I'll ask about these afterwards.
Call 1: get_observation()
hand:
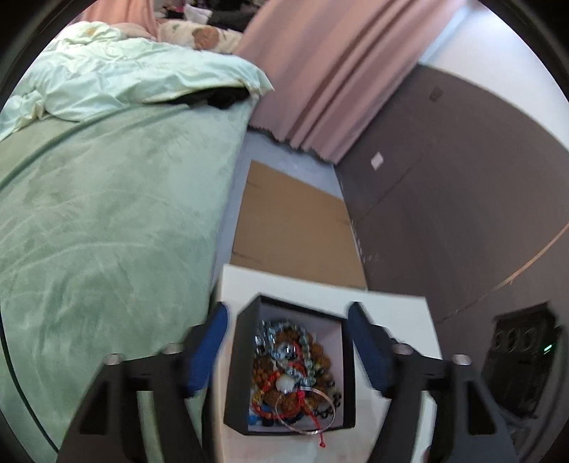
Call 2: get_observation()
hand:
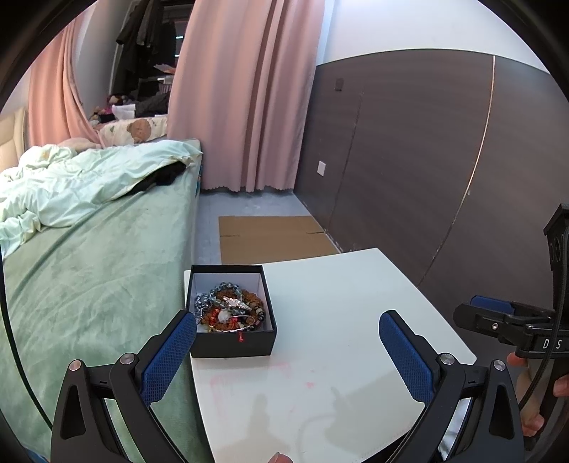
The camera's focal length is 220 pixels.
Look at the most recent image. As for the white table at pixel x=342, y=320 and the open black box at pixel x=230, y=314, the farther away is the white table.
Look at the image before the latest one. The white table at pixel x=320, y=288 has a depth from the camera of 29.2 centimeters.
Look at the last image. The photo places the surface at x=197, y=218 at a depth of 134.7 centimeters.
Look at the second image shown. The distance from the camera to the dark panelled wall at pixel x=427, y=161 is 65.8 centimeters.
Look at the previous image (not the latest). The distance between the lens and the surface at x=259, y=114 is 128.6 centimeters.
